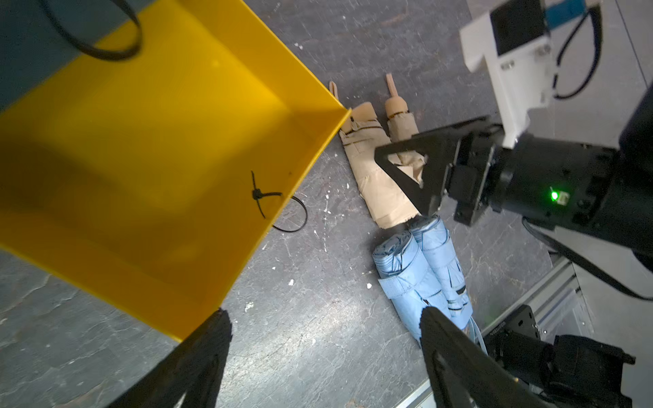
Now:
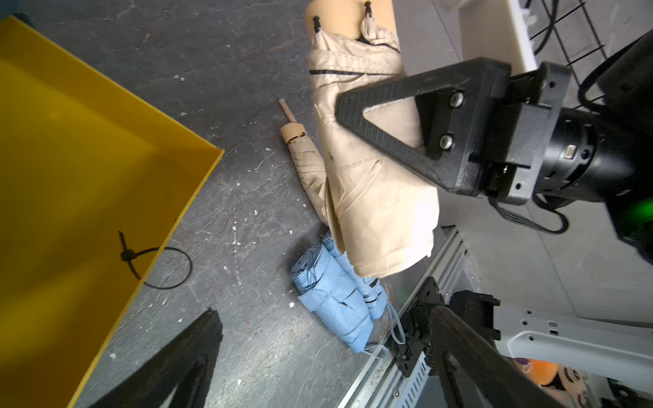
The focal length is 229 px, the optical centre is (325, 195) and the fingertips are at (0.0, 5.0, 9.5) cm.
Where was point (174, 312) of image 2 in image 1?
[270, 260]
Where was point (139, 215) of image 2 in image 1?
[263, 162]
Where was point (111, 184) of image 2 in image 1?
[247, 132]
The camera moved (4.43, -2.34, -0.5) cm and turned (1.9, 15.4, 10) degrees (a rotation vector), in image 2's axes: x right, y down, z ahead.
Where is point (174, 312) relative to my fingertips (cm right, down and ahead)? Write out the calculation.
In image 1: (270, 260)
Lens distortion: small
Without the rotation = (270, 260) rotated by (-1.9, -15.4, -10) degrees = (213, 291)
Parallax in x = 213 - 174 = 39 px
Pixels from centre = 213 - 325 = -112 px
Depth = (focal length * move right - pixels from centre * move ahead) / parallax = (229 * 4.43 - (-112) * (-0.5)) / 39 = (1014.47 - 56) / 39 = 958.47 / 39 = 24.6 cm
Right of the camera ≈ -16.3 cm
Down from the camera ≈ 11.8 cm
Offset = (right, down, depth) - fingertips = (-16.3, 11.8, 24.6) - (0.0, 5.0, 9.5) = (-16.3, 6.8, 15.1) cm
Between the fingers? no
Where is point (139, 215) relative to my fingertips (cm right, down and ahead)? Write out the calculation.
In image 1: (263, 162)
Lens distortion: small
Without the rotation = (263, 162) rotated by (-1.9, -15.4, -10) degrees = (186, 185)
Parallax in x = 186 - 139 = 47 px
Pixels from centre = 186 - 325 = -139 px
Depth = (focal length * move right - pixels from centre * move ahead) / parallax = (229 * 4.43 - (-139) * (-0.5)) / 47 = (1014.47 - 69.5) / 47 = 944.97 / 47 = 20.1 cm
Right of the camera = (x - centre x) * depth / focal length = (139 - 325) * 20.1 / 229 = -16.3 cm
Down from the camera = (y - centre y) * depth / focal length = (215 - 195) * 20.1 / 229 = 1.8 cm
Offset = (right, down, depth) - fingertips = (-16.3, 1.8, 20.1) - (0.0, 5.0, 9.5) = (-16.3, -3.2, 10.6) cm
Between the fingers? no
